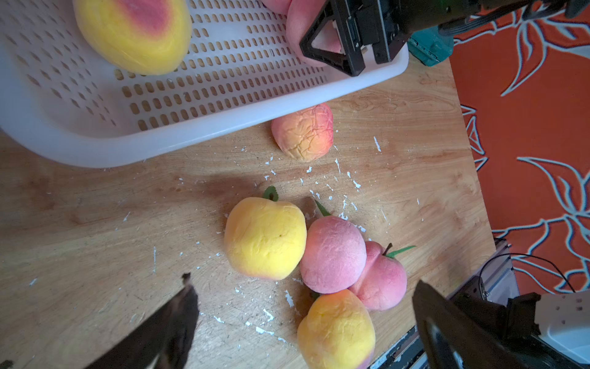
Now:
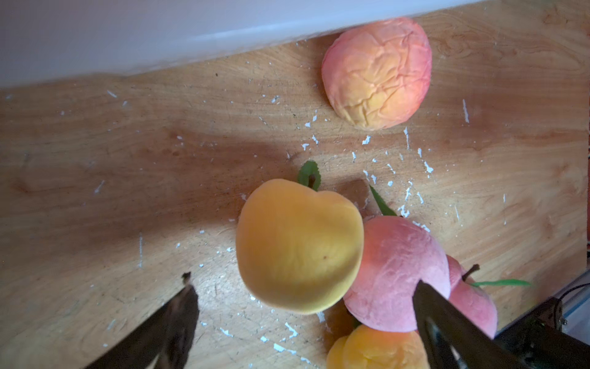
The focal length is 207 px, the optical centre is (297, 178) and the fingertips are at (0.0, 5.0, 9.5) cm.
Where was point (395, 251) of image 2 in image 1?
[328, 234]
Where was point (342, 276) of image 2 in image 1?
[292, 248]
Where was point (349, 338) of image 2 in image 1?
[309, 307]
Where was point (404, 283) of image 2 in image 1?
[334, 251]
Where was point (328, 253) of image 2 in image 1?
[282, 233]
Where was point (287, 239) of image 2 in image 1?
[257, 228]
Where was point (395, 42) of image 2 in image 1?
[307, 112]
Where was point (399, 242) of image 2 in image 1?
[329, 228]
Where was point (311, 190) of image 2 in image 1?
[270, 200]
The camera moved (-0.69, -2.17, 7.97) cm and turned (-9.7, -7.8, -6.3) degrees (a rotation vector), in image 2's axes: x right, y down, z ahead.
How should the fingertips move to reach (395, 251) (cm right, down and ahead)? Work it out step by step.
Match in image 1: (328, 234)
Lens distortion: small
Corrected for the turn = (328, 234) rotated by (9.7, 7.8, 6.3) degrees = (352, 203)
Shift in y = 203 − 251 = -48 px
Pixels from centre = 203 − 178 = 25 px
Depth = (focal length × move down − pixels from centre × move ahead) ÷ shift = (207 × (-2.17) − 25 × 7.97) ÷ (-48) = (-449.19 − 199.25) ÷ (-48) = -648.44 ÷ (-48) = 13.5 cm
Right of the camera ≈ 6.4 cm
Down from the camera ≈ 4.5 cm
Offset = (right, down, depth) − fingertips = (6.4, 4.5, 13.5) − (0.0, 5.0, 9.5) = (6.4, -0.5, 4.0) cm
Between the fingers? no
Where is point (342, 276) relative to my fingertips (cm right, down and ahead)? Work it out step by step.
Match in image 1: (292, 248)
Lens distortion: small
Corrected for the turn = (292, 248) rotated by (9.7, 7.8, 6.3) degrees = (314, 212)
Shift in y = 212 − 276 = -64 px
Pixels from centre = 212 − 178 = 34 px
Depth = (focal length × move down − pixels from centre × move ahead) ÷ shift = (207 × (-2.17) − 34 × 7.97) ÷ (-64) = (-449.19 − 270.98) ÷ (-64) = -720.17 ÷ (-64) = 11.3 cm
Right of the camera ≈ 2.4 cm
Down from the camera ≈ 4.9 cm
Offset = (right, down, depth) − fingertips = (2.4, 4.9, 11.3) − (0.0, 5.0, 9.5) = (2.4, -0.1, 1.8) cm
Between the fingers? no
